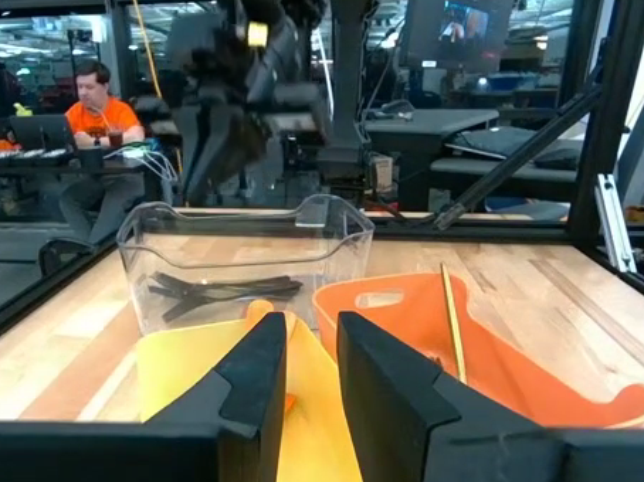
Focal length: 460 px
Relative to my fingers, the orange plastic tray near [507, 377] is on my right.
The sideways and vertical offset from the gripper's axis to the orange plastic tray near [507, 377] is 18 centimeters to the right and 16 centimeters down.
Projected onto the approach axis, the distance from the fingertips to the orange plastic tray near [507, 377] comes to 20 centimeters.
